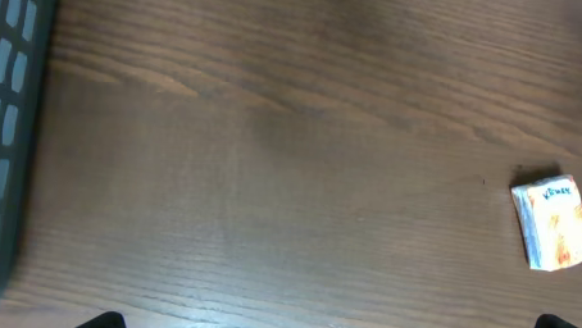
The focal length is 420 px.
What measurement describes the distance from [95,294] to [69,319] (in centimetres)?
2.7

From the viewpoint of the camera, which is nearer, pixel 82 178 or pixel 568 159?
pixel 82 178

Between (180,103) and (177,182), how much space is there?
0.065 meters

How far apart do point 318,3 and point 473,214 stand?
0.754ft

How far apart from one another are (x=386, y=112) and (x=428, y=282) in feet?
0.500

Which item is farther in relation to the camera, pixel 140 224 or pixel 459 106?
pixel 459 106

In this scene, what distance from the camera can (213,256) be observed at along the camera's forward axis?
339 millimetres

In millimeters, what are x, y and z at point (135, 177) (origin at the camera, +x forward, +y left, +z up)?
(343, 123, -11)

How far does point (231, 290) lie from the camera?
336 mm

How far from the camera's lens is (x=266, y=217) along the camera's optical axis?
0.345 metres

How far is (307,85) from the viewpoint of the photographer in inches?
14.16

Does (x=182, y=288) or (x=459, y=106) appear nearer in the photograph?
(x=182, y=288)

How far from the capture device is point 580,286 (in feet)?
1.151

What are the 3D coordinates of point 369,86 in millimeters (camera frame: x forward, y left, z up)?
(363, -69, 67)

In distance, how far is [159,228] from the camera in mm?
339

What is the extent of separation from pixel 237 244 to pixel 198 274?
0.039 metres

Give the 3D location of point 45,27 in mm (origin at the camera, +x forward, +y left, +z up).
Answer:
(330, 180, 100)

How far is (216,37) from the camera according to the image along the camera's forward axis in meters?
0.360

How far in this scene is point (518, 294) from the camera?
0.347 meters

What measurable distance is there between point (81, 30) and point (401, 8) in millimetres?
269

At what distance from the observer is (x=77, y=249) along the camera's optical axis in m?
0.334
